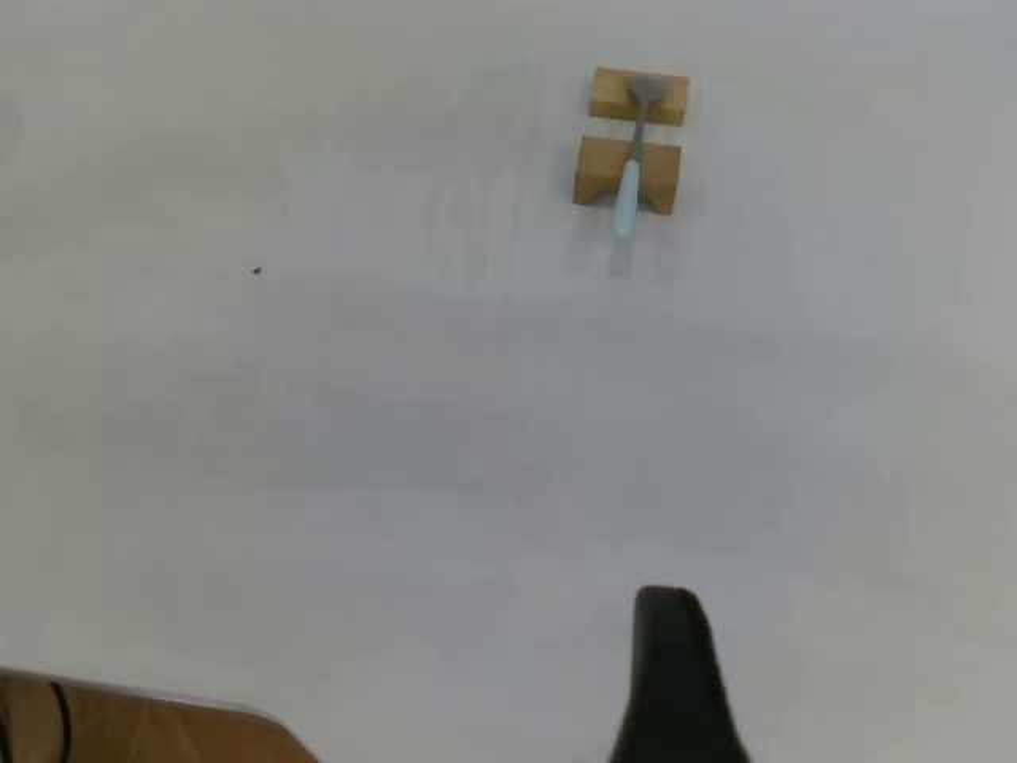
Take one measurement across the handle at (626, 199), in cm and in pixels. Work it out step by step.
True size ~ 4.9 cm
Edge pixels: (621, 240), (632, 160)
Size in pixels = sqrt((632 - 621)**2 + (240 - 160)**2) = 81 px
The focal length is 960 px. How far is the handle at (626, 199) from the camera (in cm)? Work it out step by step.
Distance from the camera = focal length * true size / size in pixels = 960 * 4.9 / 81 = 58.1 cm
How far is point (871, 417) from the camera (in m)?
0.523
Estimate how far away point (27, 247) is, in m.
0.573
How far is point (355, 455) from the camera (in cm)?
51.0
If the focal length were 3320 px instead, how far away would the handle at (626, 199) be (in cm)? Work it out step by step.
Distance from the camera = focal length * true size / size in pixels = 3320 * 4.9 / 81 = 200.8 cm
